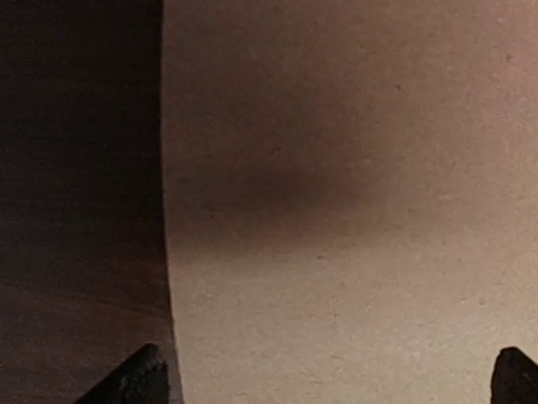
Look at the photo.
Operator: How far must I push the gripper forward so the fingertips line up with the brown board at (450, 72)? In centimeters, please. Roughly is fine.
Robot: 8 centimetres
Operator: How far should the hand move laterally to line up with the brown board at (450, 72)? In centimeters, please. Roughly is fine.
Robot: Right 4 centimetres
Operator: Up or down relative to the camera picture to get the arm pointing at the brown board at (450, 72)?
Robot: Up
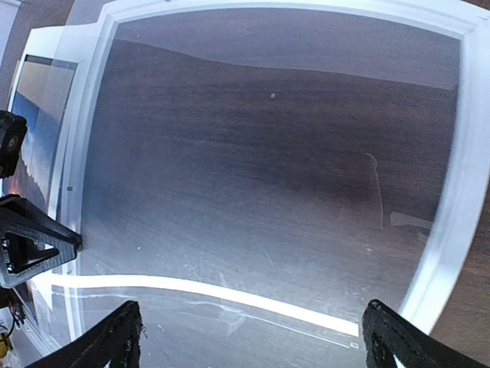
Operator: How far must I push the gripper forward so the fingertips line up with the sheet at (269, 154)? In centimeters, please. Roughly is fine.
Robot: 9 centimetres
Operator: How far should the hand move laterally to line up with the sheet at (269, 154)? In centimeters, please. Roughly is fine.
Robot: Right 1 centimetre
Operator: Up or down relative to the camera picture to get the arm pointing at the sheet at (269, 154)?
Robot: Up
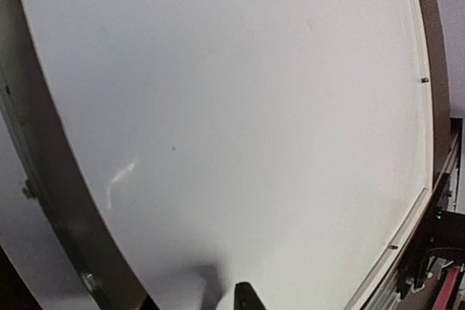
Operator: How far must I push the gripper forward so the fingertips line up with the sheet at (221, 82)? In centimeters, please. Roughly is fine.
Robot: 5 centimetres
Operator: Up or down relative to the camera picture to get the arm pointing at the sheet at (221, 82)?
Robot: Up
